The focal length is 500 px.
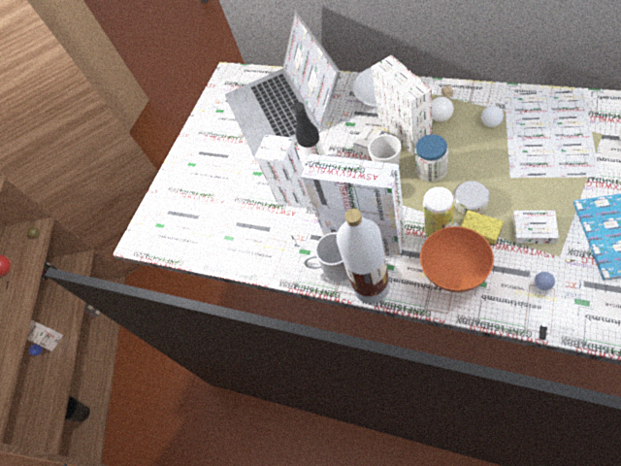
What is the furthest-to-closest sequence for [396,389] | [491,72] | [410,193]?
[491,72]
[410,193]
[396,389]

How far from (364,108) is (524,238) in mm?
614

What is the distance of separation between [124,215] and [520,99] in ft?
5.27

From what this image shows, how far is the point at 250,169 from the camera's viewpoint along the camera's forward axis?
1443mm

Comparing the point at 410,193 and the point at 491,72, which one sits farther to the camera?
the point at 491,72

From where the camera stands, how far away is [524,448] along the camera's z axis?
130.3 centimetres

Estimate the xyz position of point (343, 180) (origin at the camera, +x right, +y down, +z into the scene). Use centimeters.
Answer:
(6.5, -10.6, 100.4)

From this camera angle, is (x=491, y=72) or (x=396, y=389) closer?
(x=396, y=389)

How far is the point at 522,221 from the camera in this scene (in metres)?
1.15

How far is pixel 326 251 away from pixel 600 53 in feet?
3.24

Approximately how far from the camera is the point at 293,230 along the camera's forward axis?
1.30 meters

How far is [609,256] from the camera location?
3.514ft

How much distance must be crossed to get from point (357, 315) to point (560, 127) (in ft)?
3.60

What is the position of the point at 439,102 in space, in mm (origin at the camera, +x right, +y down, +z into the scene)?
(348, -353, 1337)

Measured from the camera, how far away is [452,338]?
1.93 m

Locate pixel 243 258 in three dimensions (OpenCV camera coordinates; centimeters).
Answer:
(-17.2, 6.6, 129.2)

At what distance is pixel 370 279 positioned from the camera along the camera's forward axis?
104.5cm

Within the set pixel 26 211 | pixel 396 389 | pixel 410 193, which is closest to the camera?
pixel 396 389

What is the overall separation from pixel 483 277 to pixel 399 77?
1.734 feet

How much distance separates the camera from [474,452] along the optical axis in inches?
63.05

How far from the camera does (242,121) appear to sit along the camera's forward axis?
1.53 m

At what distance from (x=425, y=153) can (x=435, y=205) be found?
18.1cm

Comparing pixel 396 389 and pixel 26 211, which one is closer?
pixel 396 389
